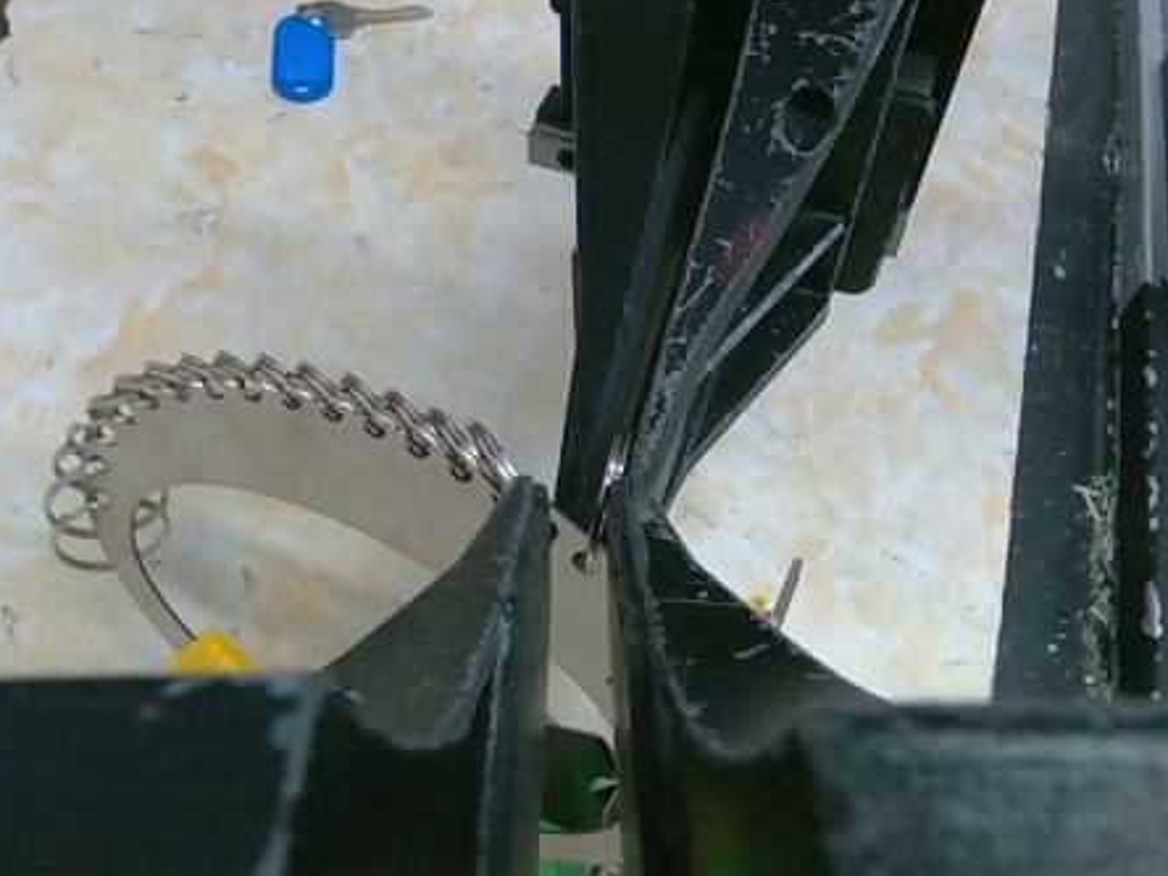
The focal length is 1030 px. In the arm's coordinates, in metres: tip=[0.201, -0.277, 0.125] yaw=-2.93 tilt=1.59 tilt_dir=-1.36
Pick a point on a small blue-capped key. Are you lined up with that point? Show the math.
Small blue-capped key: at (306, 43)
Going straight down, the gripper lands at: (527, 778)
Error right in the image ≈ -0.093 m
Error up in the image ≈ 0.255 m
Image right, in the arm's axes = (cos(yaw), sin(yaw)) = (cos(-2.93), sin(-2.93)) = (-0.978, -0.210)
Image up, in the arm's axes = (-sin(yaw), cos(yaw)) = (0.210, -0.978)
Move = error right × image right + error up × image up = -0.093 × (-0.978, -0.210) + 0.255 × (0.210, -0.978) = (0.145, -0.230) m
Target = tip + move = (0.201, -0.277) + (0.145, -0.230) = (0.346, -0.507) m
Distance to move = √(0.145² + (-0.230)²) = 0.272 m
Lined up (within 0.02 m)? 0.272 ≥ 0.02, so no
